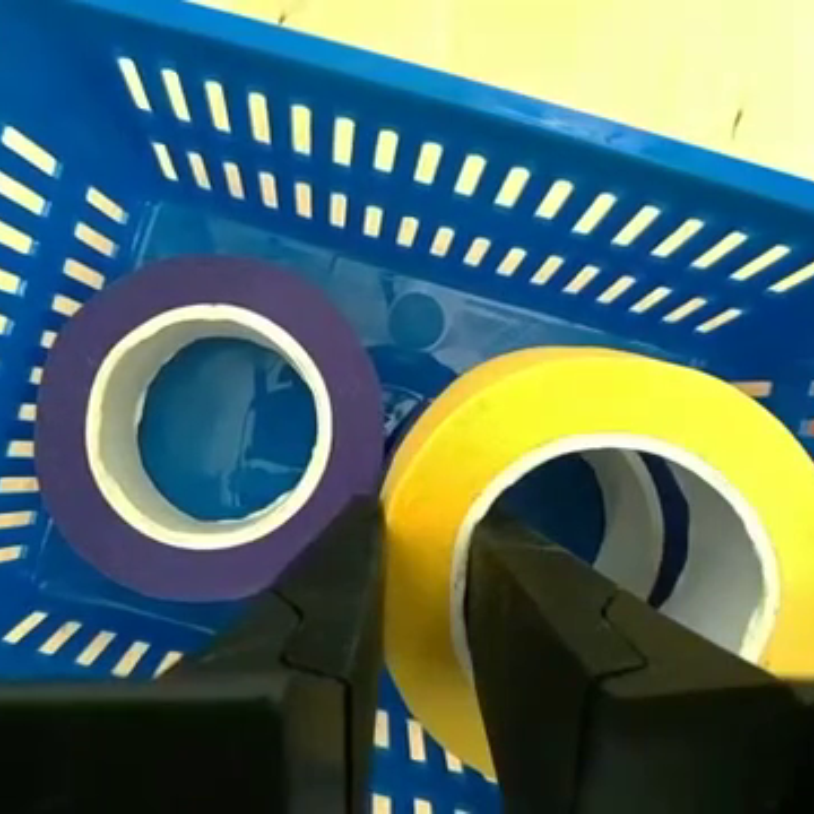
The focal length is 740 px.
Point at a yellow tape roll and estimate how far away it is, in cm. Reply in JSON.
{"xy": [548, 403], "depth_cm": 9.3}
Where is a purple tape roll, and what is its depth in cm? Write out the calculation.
Location: (186, 301)
Edges: (68, 541), (331, 306)
Size in the image = sqrt((331 - 68)**2 + (541 - 306)**2) = 353 px
Real size ~ 6.1 cm
Depth = focal length * real size / size in the image = 740 * 6.1 / 353 = 12.8 cm
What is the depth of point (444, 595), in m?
0.094
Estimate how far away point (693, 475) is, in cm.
9.7
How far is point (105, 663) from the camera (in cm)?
13.4
